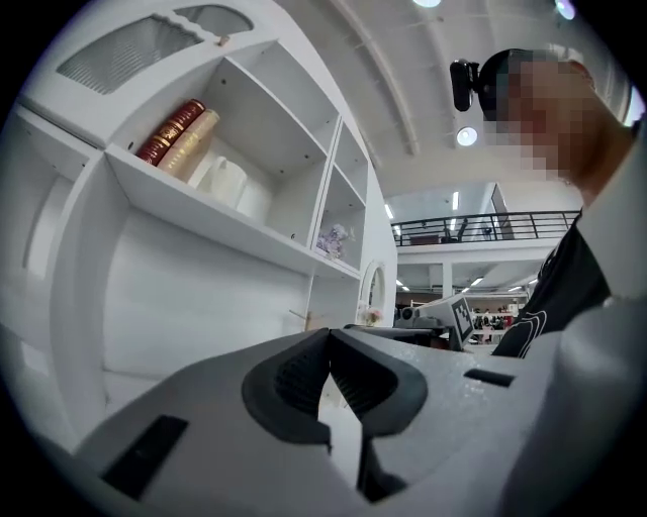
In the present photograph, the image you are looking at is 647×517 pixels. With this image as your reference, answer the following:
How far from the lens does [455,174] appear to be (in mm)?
3578

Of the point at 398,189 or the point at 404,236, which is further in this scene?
the point at 398,189

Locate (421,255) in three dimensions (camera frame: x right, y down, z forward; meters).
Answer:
(2.447, -0.017, 3.547)

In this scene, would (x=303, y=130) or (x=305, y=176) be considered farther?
(x=305, y=176)

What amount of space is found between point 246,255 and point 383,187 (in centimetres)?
543.7

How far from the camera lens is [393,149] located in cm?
406.3

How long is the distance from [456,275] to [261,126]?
5.802m

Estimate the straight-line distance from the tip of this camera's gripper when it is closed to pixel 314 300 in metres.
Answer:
0.554

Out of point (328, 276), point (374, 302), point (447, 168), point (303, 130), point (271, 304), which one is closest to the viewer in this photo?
point (303, 130)

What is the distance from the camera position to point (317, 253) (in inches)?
15.03

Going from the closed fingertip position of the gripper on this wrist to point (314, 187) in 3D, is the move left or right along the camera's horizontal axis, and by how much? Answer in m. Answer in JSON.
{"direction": "left", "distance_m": 0.038}

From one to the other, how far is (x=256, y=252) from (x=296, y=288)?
10.34 inches

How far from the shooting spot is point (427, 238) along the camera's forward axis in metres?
3.732

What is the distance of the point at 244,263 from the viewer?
456 mm

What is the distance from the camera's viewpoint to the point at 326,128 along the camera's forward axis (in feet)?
1.684

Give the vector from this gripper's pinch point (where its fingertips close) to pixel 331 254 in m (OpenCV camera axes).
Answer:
(0.007, -0.058, 0.299)

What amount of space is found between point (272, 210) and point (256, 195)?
80mm

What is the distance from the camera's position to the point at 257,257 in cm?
49.3

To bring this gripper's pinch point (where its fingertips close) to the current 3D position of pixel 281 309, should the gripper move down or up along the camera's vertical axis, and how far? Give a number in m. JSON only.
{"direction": "down", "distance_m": 0.152}

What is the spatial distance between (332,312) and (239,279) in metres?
0.363

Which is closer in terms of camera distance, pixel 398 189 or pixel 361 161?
pixel 361 161

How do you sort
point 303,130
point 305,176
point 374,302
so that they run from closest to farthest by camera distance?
point 303,130, point 305,176, point 374,302

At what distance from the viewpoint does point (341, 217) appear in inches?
27.32

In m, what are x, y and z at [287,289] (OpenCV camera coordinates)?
(-0.152, 0.131, 0.590)

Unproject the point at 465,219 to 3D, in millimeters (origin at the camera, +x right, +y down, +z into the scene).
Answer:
(3993, -1061, 3391)

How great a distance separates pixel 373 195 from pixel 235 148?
1364 mm

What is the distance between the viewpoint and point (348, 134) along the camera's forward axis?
58.4cm
